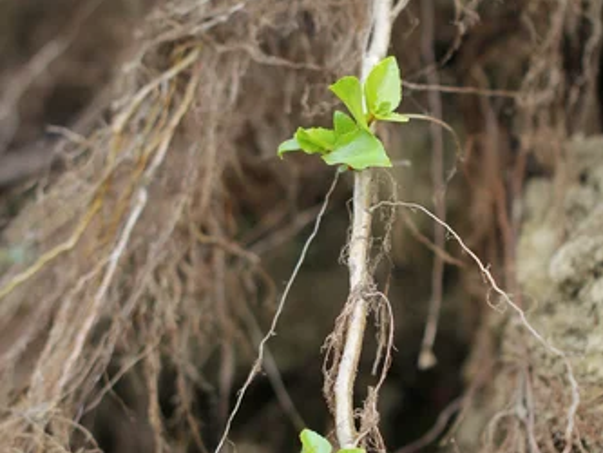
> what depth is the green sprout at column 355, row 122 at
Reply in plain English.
That's 23.9 inches.
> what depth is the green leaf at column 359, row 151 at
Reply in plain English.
That's 23.5 inches.
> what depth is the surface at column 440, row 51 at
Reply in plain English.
That's 32.2 inches.
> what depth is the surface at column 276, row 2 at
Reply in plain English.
That's 28.1 inches.
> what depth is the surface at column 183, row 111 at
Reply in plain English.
That's 27.7 inches.
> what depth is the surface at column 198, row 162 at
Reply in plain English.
That's 28.5 inches.
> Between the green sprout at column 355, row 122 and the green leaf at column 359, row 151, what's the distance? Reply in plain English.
My estimate is 0.6 inches.
